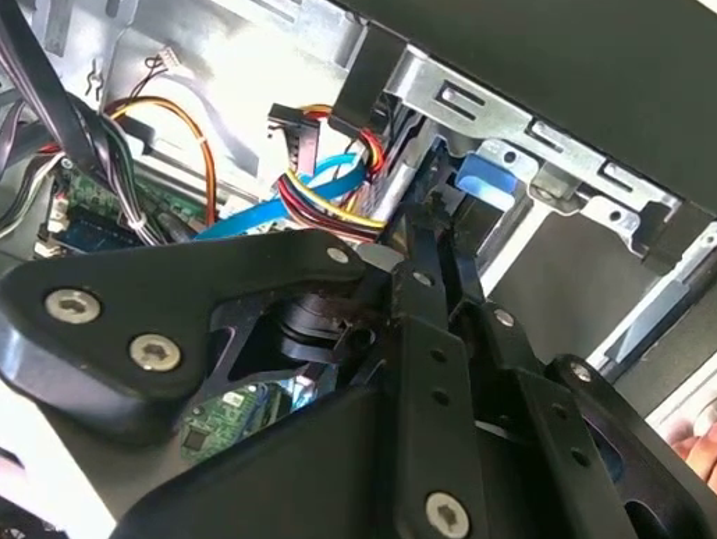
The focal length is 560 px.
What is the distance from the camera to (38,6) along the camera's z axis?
23.2 centimetres

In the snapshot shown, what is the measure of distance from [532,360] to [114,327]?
81 millimetres

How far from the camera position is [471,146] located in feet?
0.486

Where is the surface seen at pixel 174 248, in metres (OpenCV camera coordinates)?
(-0.029, -0.003, 0.091)

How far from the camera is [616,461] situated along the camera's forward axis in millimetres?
101

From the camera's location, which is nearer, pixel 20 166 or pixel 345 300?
pixel 345 300

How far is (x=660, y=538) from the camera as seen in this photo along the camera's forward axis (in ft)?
0.296

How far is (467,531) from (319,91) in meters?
0.267

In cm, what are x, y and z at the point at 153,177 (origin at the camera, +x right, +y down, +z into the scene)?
(-11.6, -5.2, 32.2)

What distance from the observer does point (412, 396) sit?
7.8 cm

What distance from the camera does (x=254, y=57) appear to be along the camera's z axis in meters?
0.290

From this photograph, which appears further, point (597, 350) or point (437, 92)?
point (597, 350)

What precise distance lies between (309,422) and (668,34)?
0.109 m

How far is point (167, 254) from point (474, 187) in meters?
0.088

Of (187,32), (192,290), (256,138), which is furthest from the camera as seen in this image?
(256,138)

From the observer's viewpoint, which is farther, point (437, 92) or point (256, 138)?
point (256, 138)

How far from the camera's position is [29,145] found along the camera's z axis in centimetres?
26.5

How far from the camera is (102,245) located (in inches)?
12.32

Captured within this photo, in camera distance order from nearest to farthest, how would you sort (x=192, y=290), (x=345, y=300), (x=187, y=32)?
(x=192, y=290) → (x=345, y=300) → (x=187, y=32)

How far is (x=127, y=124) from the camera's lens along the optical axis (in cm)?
31.0

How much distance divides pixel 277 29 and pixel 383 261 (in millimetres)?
57

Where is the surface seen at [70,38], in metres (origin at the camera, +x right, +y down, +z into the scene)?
(-0.120, -0.096, 0.236)
